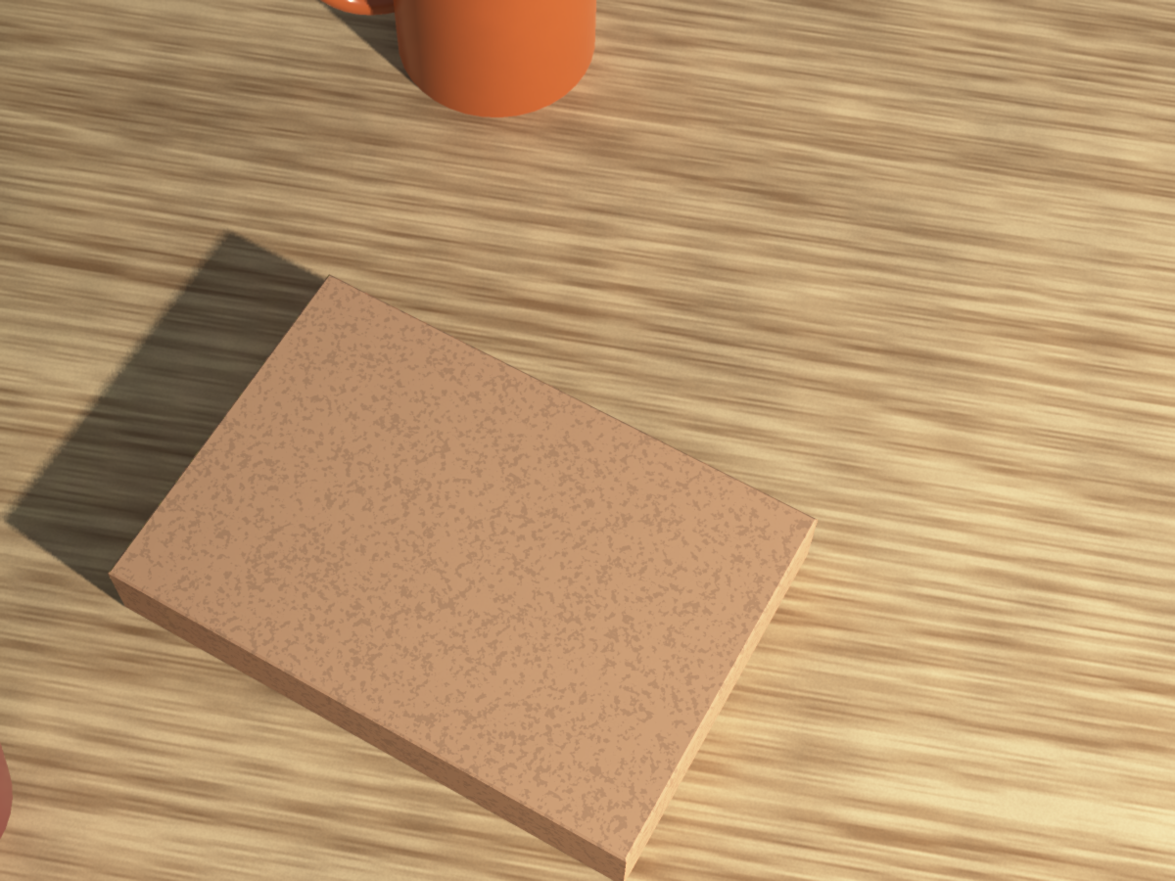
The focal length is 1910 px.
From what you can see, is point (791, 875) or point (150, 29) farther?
point (150, 29)

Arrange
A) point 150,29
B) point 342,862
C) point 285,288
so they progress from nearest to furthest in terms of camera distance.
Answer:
1. point 342,862
2. point 285,288
3. point 150,29

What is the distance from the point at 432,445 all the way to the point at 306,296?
9.8cm

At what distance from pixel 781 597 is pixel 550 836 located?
0.115 meters

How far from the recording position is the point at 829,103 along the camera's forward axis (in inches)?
29.68

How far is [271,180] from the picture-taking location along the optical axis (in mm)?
732

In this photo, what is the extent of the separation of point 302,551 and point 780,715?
0.168 m

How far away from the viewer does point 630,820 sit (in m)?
0.589

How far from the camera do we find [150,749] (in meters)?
0.628

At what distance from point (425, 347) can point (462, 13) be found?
0.418 feet

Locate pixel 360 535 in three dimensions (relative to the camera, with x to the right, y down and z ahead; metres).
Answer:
(-0.075, 0.032, 0.631)

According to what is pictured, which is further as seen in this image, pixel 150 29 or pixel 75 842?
pixel 150 29

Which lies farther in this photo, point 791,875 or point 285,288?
point 285,288

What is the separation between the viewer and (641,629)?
24.33 inches

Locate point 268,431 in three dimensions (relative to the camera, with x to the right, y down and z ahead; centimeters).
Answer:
(-10.8, -0.3, 64.9)

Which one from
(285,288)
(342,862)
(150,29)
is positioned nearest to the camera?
(342,862)

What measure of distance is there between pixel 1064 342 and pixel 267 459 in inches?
11.58

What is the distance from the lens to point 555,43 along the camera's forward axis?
2.363ft

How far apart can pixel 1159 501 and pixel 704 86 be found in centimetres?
23.9

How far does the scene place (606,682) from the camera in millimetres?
609

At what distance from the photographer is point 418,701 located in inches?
23.84

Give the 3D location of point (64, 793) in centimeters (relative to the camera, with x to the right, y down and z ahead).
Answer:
(-17.0, 11.5, 62.1)

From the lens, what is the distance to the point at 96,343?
69.8 centimetres
